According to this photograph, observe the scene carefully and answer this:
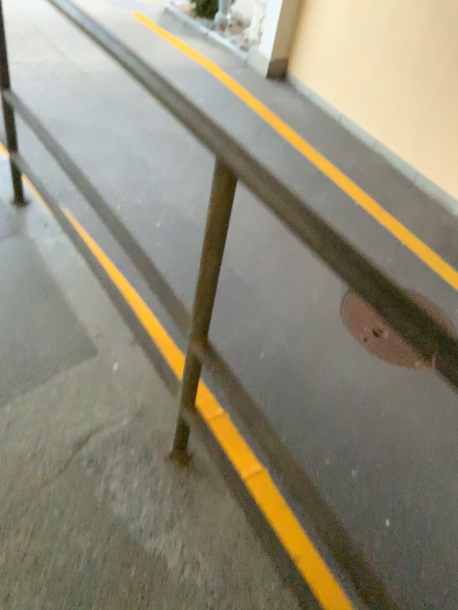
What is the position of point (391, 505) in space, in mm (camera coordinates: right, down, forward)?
(780, 989, 2455)

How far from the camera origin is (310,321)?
130 inches

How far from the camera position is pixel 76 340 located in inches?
66.7

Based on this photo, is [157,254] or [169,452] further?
[157,254]

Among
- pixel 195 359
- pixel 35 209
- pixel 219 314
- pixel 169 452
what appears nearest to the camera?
pixel 195 359

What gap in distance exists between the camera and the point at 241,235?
13.3 feet

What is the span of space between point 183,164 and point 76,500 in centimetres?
367

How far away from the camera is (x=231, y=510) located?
1354mm

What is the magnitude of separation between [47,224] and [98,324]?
631mm

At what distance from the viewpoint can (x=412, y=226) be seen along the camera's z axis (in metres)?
4.40

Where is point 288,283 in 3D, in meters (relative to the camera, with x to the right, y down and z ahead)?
(0.42, -0.10, 3.55)

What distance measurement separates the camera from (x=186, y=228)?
12.1ft

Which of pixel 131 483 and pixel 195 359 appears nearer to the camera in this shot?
pixel 195 359

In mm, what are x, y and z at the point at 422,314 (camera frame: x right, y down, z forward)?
(213, 18, 562)

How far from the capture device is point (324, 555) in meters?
2.24

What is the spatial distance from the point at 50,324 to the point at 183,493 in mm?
741

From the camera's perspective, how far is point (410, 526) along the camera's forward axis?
2391 millimetres

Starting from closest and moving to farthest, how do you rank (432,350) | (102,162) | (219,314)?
1. (432,350)
2. (219,314)
3. (102,162)

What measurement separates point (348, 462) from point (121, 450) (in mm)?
1519

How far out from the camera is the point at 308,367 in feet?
9.98

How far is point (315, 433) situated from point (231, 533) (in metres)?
1.46

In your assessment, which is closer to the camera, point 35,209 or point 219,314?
point 35,209

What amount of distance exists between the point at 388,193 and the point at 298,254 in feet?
4.42
